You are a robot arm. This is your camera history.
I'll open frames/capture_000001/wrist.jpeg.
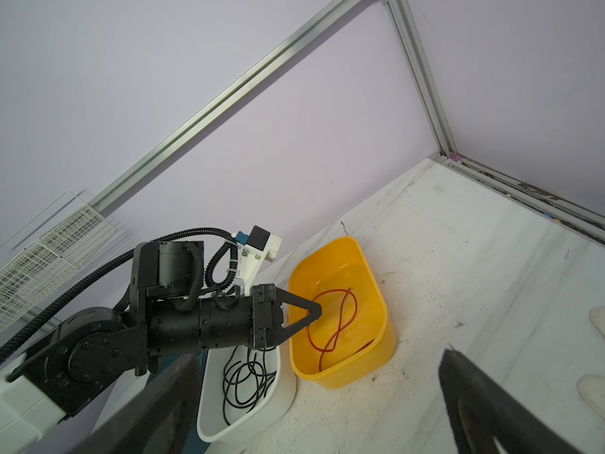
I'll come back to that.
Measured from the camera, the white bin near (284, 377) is 39 cm away.
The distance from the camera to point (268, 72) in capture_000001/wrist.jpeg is 53 cm.
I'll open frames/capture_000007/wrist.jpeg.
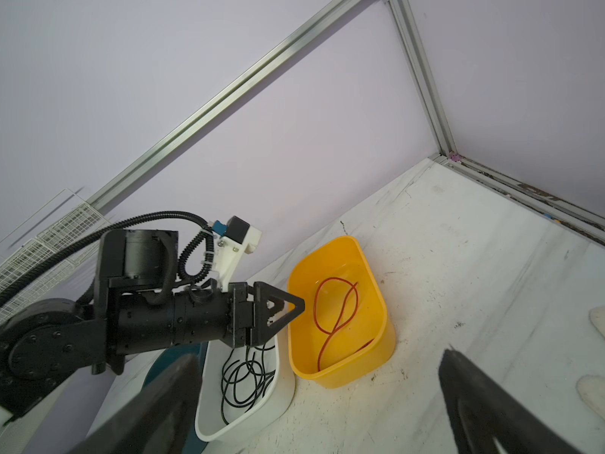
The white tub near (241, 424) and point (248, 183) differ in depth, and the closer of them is the white tub near (241, 424).
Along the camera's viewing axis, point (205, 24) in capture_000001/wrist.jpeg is 51 cm out.
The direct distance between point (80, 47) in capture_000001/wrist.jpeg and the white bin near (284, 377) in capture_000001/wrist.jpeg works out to 68 cm.
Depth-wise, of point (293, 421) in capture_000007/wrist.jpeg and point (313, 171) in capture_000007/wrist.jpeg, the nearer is point (293, 421) in capture_000007/wrist.jpeg.
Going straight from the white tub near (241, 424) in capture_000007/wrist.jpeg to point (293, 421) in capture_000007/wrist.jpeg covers 8 cm.
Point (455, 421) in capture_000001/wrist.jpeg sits 9 cm from the camera.
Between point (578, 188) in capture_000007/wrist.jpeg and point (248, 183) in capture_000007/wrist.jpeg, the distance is 64 cm.
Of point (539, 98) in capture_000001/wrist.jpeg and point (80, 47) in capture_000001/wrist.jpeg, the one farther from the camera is point (80, 47) in capture_000001/wrist.jpeg.
